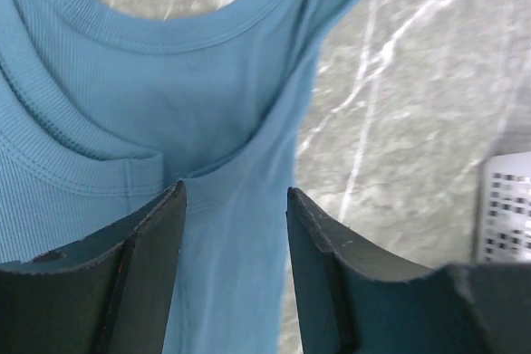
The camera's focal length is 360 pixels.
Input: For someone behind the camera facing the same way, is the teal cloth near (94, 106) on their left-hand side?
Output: Yes.
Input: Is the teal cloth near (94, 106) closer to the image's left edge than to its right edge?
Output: Yes.
